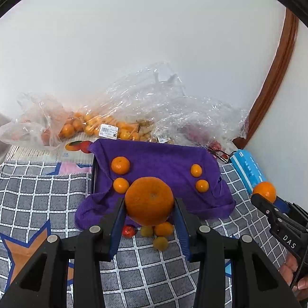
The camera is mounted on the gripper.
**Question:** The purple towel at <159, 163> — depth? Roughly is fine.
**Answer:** About 38 centimetres from the camera.

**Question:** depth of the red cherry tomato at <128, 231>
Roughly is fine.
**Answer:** 22 centimetres from the camera.

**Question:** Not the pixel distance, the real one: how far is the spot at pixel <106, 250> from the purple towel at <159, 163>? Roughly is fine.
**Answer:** Looks like 33 centimetres.

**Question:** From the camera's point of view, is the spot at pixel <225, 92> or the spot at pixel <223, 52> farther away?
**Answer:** The spot at pixel <225, 92> is the farther one.

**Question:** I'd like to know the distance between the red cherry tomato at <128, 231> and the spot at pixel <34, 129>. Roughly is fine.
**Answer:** The distance is about 28 centimetres.

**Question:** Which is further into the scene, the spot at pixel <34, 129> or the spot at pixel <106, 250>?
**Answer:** The spot at pixel <34, 129>, I'd say.

